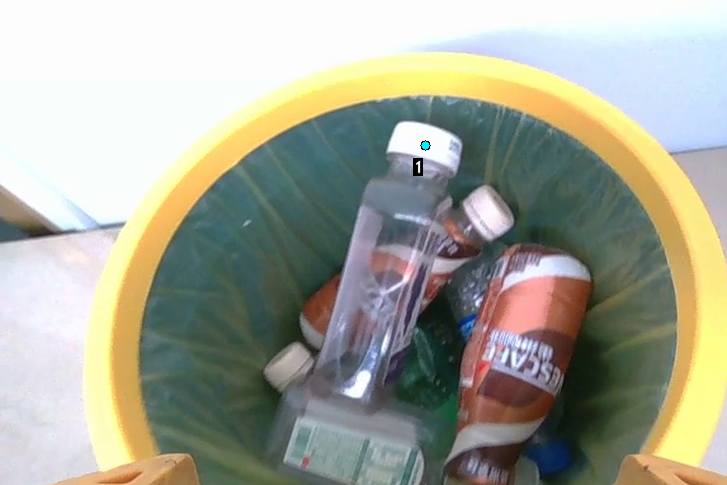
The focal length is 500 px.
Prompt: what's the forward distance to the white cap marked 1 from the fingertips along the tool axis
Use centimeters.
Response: 20.2 cm forward.

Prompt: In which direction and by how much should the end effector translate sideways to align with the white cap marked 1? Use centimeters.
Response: 0.9 cm to the right to line up with the white cap marked 1.

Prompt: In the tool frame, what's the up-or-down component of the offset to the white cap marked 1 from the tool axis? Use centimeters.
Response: Jog 2.6 cm up.

